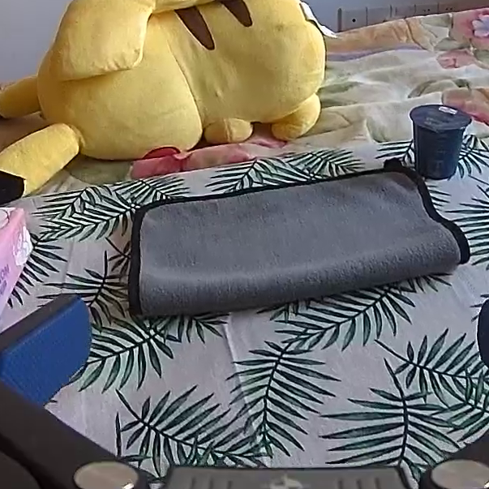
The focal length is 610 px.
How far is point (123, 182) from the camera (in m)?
0.655
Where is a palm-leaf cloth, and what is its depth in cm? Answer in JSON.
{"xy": [348, 376], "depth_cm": 40.4}
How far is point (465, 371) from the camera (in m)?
0.401
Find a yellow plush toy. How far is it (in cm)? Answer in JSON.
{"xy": [185, 78], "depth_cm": 73.5}
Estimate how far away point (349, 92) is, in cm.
89.6
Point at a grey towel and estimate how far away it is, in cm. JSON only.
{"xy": [290, 243], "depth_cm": 53.0}
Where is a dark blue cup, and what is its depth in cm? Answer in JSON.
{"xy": [436, 140], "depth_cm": 62.2}
